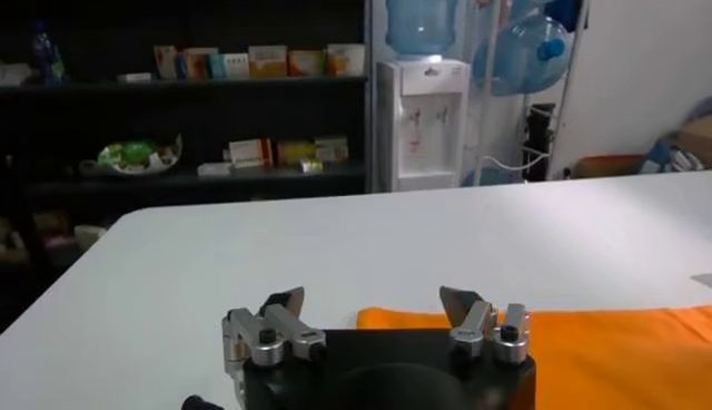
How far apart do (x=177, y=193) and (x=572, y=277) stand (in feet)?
5.792

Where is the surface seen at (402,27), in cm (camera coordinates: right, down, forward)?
(16.8, -67.2, 134.0)

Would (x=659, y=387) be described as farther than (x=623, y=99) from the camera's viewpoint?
No

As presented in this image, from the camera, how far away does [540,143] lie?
66.80 inches

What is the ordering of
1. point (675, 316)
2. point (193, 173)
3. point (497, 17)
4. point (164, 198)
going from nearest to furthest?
point (675, 316), point (497, 17), point (193, 173), point (164, 198)

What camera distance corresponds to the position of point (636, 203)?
45.6 centimetres

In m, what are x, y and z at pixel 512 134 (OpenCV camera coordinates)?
(0.786, -0.385, 1.842)

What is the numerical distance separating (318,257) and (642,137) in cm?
229.7

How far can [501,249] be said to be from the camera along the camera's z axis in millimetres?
373

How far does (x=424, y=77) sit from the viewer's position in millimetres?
1307

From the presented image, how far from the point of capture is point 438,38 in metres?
1.353

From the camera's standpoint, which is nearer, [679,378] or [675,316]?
[679,378]

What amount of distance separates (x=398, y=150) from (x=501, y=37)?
22.69 inches

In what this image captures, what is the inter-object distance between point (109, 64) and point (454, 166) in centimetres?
148.3

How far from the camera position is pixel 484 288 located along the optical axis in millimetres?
319

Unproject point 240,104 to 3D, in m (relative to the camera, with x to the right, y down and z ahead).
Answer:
(-0.508, -0.468, 1.609)

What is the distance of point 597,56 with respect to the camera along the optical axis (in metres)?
1.750

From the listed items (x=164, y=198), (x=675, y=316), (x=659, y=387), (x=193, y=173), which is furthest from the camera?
(x=164, y=198)

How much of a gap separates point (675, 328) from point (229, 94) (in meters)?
1.645

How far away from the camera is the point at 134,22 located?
144.8 centimetres

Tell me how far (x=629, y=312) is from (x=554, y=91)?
1.806 m

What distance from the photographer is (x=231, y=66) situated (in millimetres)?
1467

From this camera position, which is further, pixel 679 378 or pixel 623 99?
pixel 623 99
